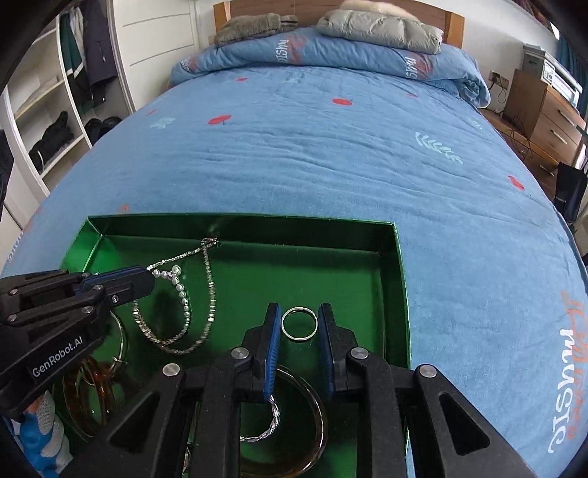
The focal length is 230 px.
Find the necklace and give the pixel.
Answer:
[210, 294]

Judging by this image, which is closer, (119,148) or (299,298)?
(299,298)

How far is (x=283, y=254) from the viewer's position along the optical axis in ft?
0.54

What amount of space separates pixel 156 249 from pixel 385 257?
0.612 ft

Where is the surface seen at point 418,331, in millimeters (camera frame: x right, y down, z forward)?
(82, 55, 133)

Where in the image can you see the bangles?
(92, 397)

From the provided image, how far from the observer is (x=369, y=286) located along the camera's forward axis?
0.15m

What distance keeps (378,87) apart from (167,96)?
2.465ft

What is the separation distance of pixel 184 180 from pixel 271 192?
0.379 feet

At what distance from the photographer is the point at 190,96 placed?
52.2 centimetres

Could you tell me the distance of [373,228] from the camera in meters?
0.14

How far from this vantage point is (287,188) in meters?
0.22

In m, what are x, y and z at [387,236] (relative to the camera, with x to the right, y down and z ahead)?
(0.059, -0.009, 0.145)

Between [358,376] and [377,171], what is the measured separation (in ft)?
0.77

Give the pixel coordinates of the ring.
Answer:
[298,324]

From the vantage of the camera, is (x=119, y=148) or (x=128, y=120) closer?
(x=119, y=148)

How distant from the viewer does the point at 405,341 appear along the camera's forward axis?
99 millimetres

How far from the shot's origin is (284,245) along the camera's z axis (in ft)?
0.55

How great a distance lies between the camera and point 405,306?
0.11 m

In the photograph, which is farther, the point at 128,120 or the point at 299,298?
the point at 128,120
